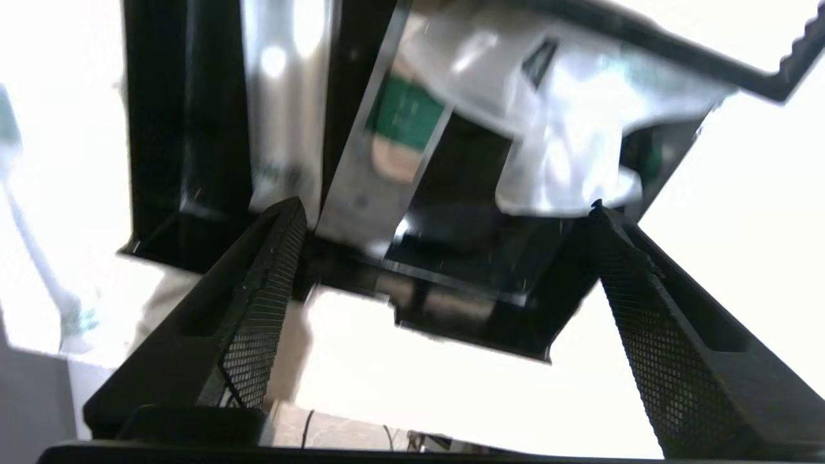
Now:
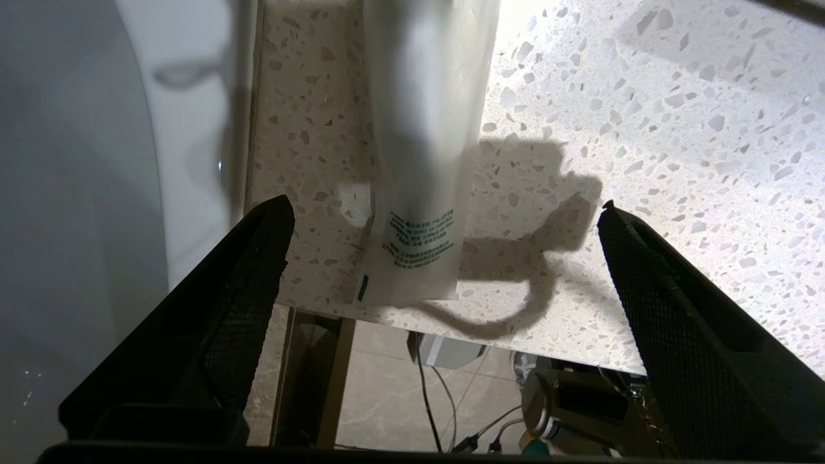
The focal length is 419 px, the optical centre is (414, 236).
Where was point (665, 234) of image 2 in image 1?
hidden
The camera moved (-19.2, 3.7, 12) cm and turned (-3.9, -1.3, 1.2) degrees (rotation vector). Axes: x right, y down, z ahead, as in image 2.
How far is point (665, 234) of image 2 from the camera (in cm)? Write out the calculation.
Same point in image 1: hidden, so can't triangulate
Depth ≈ 14.4 cm
